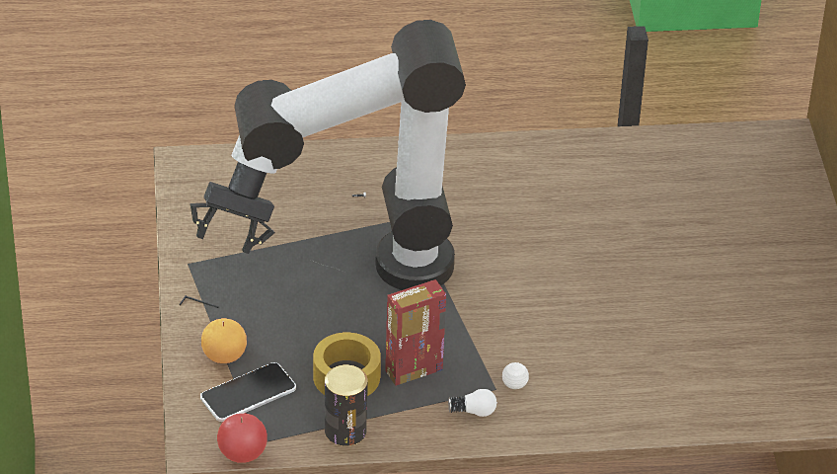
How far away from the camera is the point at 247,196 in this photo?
430.5 centimetres

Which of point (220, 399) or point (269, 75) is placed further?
point (269, 75)

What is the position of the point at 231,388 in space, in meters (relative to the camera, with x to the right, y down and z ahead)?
(-0.298, 0.242, 4.218)

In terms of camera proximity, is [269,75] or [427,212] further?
[269,75]

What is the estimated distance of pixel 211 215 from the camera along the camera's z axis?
4.315 meters

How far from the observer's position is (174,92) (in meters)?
5.951

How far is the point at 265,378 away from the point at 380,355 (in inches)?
7.45

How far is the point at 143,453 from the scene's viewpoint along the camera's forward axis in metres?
5.138

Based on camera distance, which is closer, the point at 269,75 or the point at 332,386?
the point at 332,386

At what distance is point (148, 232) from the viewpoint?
560.6 centimetres

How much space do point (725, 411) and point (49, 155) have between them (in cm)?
207.6

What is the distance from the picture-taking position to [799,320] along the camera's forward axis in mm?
4382

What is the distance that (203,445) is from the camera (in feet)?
13.577

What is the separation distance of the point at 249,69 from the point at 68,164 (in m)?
0.508

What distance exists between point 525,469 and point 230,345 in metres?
1.077

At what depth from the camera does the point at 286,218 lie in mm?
4533

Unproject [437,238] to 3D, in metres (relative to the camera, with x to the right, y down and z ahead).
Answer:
(0.032, 0.002, 4.341)
